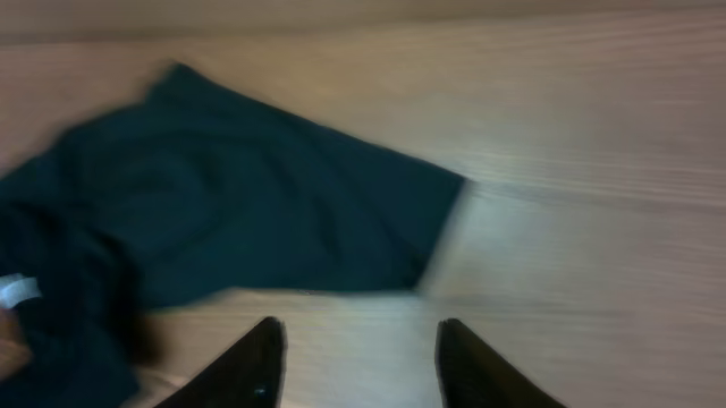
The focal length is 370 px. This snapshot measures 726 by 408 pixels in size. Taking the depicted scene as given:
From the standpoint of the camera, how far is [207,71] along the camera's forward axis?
414mm

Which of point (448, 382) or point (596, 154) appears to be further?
point (596, 154)

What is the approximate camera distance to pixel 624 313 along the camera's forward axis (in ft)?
0.937

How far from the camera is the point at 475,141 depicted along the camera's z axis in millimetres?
332

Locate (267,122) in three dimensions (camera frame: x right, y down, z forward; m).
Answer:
(-0.097, -0.083, 0.385)

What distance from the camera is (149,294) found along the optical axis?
38.9 centimetres

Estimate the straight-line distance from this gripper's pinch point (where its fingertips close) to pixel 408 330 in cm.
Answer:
24.5

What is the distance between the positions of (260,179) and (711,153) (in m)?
0.390

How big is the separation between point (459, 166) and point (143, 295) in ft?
1.155

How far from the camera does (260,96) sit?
393 millimetres

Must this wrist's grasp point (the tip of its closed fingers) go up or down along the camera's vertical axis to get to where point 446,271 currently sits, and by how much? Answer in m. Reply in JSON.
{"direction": "down", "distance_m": 0.026}

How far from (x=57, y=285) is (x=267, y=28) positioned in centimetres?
35.3

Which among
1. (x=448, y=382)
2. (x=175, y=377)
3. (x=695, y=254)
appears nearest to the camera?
(x=448, y=382)

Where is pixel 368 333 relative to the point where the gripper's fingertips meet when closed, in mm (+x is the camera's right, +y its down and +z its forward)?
(8, 84, 236)

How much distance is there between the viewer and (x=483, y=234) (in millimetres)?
319

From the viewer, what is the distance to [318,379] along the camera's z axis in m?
0.336

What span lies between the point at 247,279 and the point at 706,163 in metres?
0.406

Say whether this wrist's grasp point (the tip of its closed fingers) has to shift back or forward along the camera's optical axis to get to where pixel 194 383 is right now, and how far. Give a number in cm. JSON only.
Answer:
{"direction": "back", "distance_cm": 3.4}

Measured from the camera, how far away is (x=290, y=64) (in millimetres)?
390

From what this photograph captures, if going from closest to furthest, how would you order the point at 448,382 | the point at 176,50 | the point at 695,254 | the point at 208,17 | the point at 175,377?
the point at 448,382 → the point at 695,254 → the point at 175,377 → the point at 208,17 → the point at 176,50

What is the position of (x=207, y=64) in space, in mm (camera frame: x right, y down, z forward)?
(-174, -157, 416)

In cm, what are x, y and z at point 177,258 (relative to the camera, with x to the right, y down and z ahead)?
(-19.3, 6.0, 38.8)

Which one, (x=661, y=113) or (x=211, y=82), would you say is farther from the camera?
(x=211, y=82)

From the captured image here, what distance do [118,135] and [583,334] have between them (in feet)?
1.693

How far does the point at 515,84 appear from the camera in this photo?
0.331 meters

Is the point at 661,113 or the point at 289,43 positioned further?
the point at 289,43

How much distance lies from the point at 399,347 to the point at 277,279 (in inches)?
5.18
